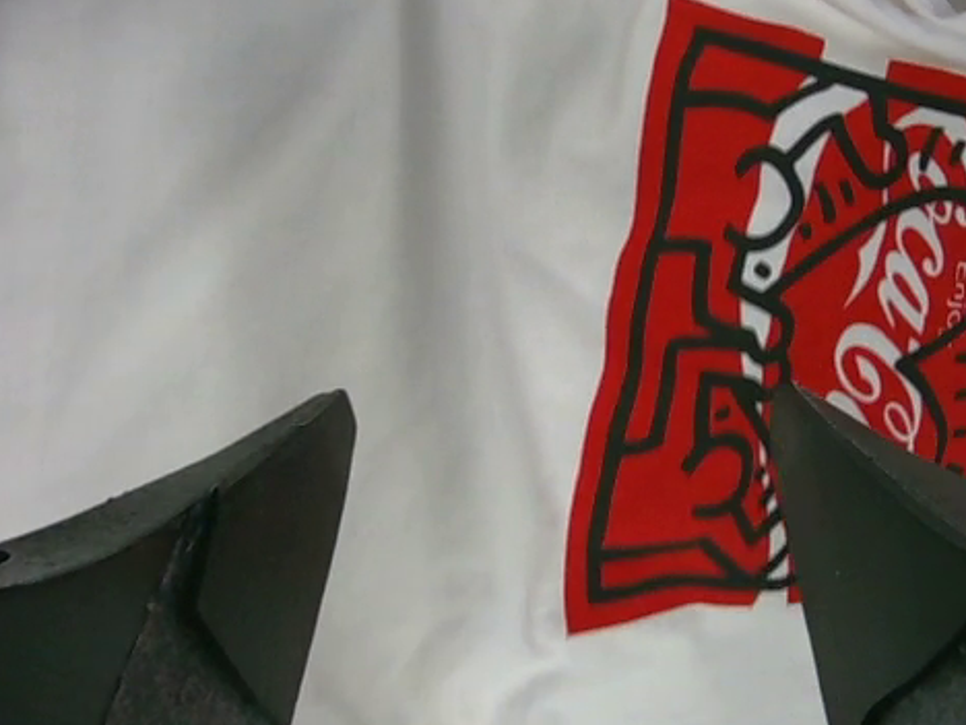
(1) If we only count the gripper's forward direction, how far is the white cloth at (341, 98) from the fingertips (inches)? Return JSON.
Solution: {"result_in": 5.4}
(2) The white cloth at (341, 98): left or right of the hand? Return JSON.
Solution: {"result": "left"}
